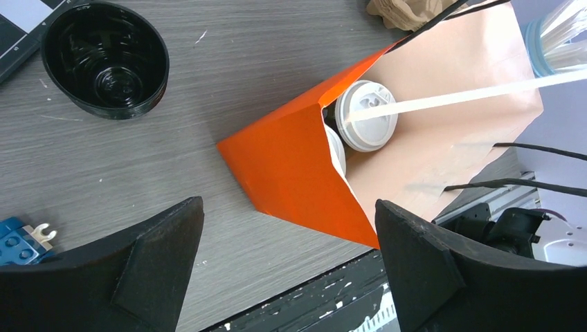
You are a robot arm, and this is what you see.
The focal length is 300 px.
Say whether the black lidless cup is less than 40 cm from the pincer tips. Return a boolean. true
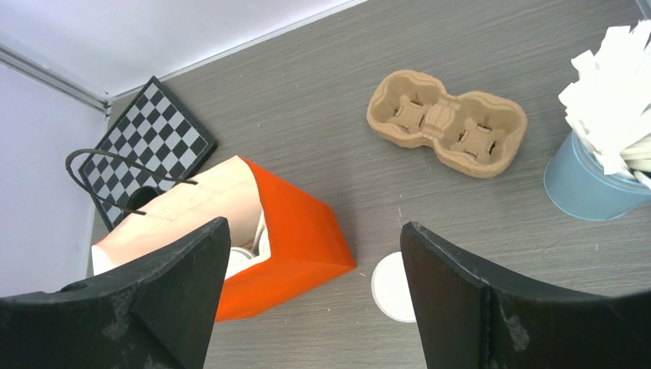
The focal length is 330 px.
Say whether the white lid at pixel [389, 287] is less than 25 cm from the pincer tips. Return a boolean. false
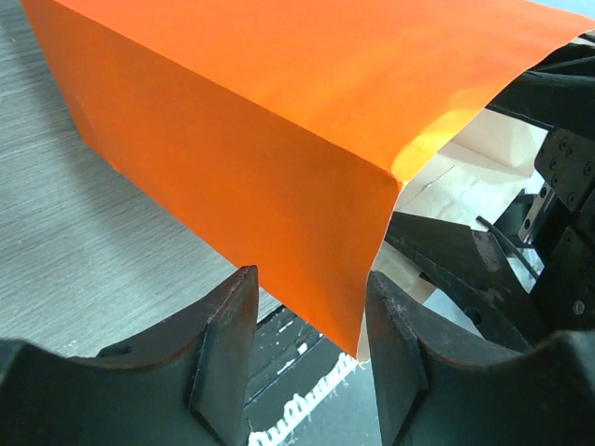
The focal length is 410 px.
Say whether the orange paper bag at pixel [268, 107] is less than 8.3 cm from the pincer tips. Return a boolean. true
